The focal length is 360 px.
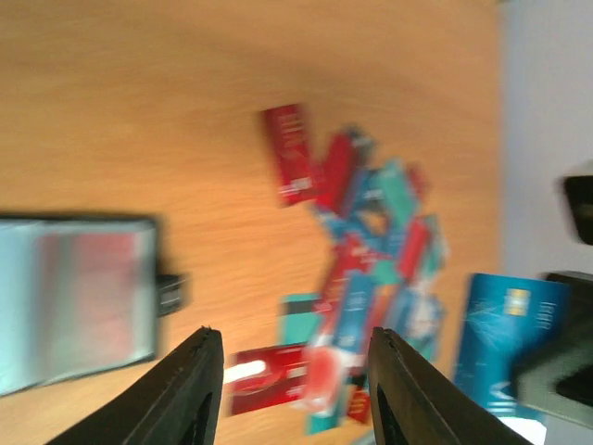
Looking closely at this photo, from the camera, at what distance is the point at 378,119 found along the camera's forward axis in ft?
1.405

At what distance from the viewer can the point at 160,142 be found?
0.263 m

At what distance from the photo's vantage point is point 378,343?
0.093 m

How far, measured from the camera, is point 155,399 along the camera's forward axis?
0.060 m

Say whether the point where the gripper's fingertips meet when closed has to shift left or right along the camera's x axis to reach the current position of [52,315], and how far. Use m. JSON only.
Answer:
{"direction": "left", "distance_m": 0.144}

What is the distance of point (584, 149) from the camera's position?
0.619m

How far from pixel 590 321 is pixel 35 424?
0.303m

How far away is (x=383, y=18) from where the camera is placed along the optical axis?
430mm

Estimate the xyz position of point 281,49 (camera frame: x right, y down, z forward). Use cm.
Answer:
(-1.1, -15.6, 33.2)

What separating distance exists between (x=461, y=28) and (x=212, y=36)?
456 millimetres

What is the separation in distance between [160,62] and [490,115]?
593 millimetres

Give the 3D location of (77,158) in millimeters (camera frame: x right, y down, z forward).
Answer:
(-137, -39, 228)

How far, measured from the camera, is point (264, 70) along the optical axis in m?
0.320

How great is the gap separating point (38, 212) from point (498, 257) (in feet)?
2.352

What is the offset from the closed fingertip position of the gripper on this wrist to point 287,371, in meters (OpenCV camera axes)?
(-0.006, 0.110, 0.249)

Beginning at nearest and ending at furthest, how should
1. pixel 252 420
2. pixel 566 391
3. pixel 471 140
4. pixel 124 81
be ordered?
pixel 566 391 < pixel 124 81 < pixel 252 420 < pixel 471 140

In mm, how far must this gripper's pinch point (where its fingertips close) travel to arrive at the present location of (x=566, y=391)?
128

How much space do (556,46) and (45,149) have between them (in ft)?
2.617

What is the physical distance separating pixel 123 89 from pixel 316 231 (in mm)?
210

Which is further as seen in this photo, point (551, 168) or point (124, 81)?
point (551, 168)

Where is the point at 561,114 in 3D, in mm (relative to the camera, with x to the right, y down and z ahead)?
(477, -188, 641)

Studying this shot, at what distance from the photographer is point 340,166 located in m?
0.386

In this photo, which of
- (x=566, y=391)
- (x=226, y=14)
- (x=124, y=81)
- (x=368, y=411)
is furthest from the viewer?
(x=368, y=411)

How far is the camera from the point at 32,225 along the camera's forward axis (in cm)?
20.7

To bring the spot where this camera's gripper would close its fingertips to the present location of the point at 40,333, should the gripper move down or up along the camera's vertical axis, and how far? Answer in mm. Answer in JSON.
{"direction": "down", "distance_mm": 32}

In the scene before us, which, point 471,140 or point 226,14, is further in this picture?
point 471,140

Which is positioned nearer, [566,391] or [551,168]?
[566,391]
